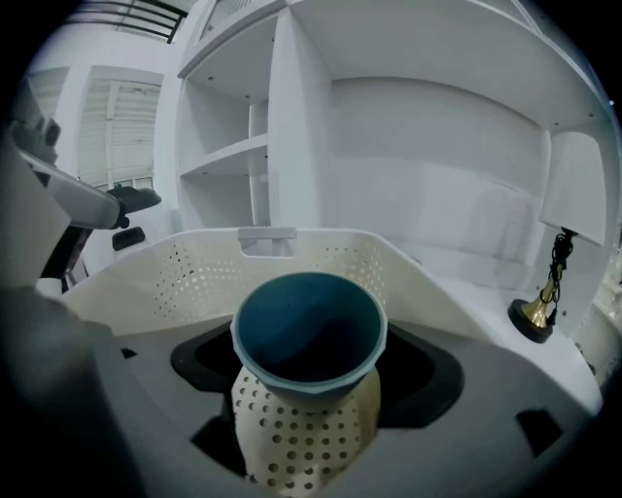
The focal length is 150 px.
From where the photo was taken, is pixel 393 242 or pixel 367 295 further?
pixel 393 242

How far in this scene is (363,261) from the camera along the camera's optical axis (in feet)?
0.541

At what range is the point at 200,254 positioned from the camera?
0.574 ft

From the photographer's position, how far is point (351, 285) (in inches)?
3.51

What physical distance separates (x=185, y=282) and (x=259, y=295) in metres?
0.161

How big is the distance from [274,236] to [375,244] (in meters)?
0.114

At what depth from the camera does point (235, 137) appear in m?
0.340

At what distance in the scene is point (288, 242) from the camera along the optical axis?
6.83 inches

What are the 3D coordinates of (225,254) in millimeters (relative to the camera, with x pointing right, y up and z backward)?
(-113, -9, -178)

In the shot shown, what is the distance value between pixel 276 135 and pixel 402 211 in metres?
0.327

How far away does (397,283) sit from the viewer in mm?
105

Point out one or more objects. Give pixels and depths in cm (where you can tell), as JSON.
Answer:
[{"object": "blue cup", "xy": [309, 335]}, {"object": "basket wall", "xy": [185, 270], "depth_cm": 16.0}]

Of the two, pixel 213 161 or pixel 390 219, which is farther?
pixel 390 219

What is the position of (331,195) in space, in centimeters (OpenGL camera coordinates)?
(5.4, 14.0, -37.7)

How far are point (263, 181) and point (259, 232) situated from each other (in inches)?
13.47

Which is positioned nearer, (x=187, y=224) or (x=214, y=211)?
(x=187, y=224)

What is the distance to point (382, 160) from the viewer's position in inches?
12.00

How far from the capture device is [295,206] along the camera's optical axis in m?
0.207
